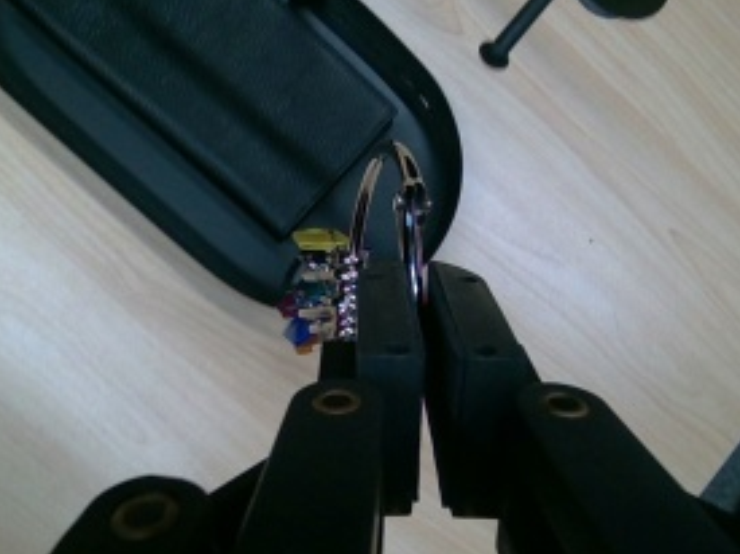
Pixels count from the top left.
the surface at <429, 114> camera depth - 13.0 inches
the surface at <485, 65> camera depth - 13.5 inches
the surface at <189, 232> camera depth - 12.6 inches
